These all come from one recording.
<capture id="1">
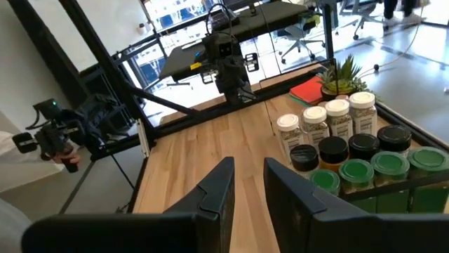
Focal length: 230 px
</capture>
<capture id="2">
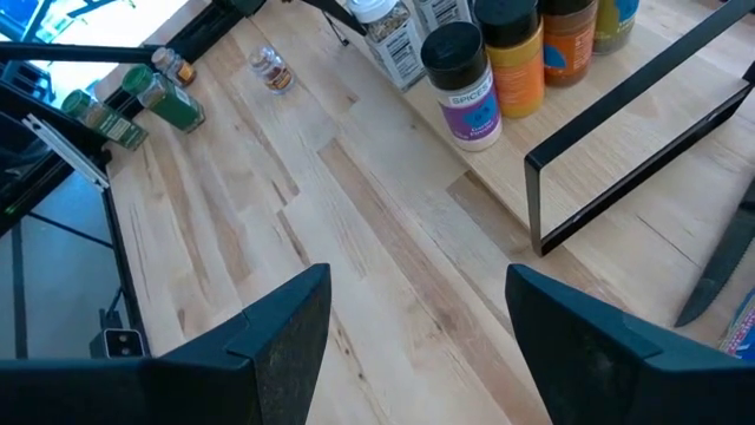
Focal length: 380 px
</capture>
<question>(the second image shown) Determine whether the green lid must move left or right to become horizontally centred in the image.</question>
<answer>right</answer>
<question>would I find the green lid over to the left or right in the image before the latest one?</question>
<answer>right</answer>
